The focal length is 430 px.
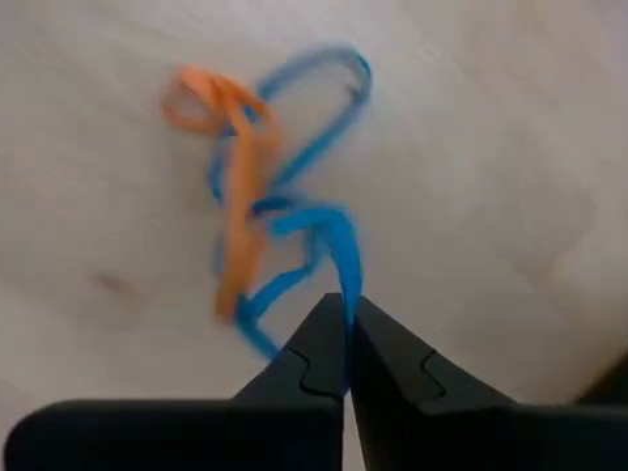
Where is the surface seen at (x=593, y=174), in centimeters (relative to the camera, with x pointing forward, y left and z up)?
(18.6, -12.3, 2.7)

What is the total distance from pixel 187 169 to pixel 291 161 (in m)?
0.04

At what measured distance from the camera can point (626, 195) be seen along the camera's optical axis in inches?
7.50

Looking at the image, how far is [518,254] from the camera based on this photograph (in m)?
0.19

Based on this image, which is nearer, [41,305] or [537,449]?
[537,449]

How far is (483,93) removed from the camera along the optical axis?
0.566 feet

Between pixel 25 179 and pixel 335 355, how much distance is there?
15.9 cm

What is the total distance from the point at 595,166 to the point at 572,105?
0.098 feet

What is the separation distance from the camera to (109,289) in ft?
0.60

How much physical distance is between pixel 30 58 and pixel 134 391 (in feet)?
0.49

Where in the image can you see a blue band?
(322, 242)

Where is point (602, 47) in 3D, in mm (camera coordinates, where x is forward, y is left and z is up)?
(171, -116, 76)

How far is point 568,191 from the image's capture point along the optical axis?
18.8 cm

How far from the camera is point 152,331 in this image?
19.1cm

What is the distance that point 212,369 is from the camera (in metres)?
0.20

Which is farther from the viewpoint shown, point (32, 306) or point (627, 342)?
point (627, 342)

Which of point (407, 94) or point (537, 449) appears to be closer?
point (537, 449)

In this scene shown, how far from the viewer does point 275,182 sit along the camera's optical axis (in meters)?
0.18
